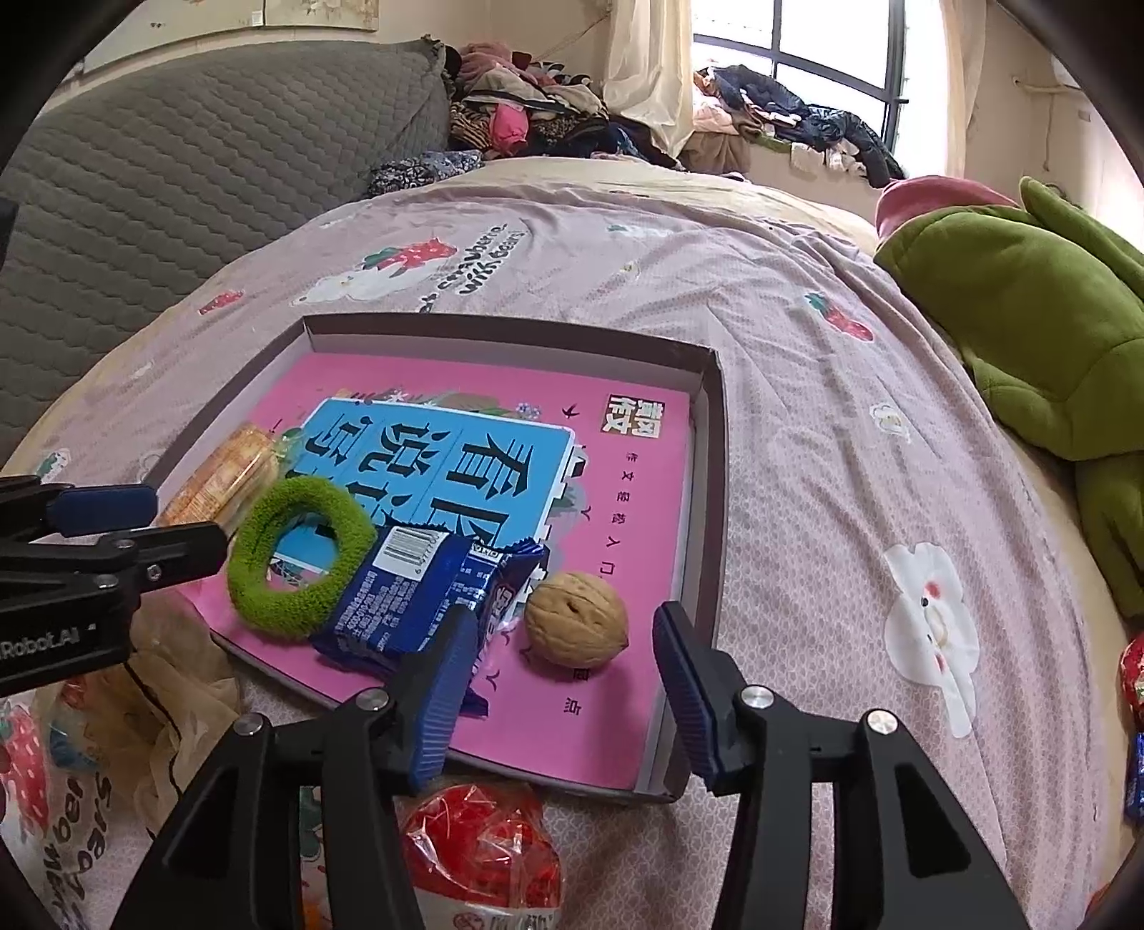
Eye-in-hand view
[request] Of the pink book and the blue snack packet seen at (422, 594), how many sit further right in the photo than the blue snack packet seen at (422, 594): one or none?
[reply] one
[request] Suppose the camera were aimed squarely at the pink book. Which way, left or right, should it pan to center the blue snack packet seen at (422, 594)?
[reply] left
[request] Suppose a leash fixed at the camera lets a toy go as far as the walnut at most. Could the toy get to the pink book?
[reply] no
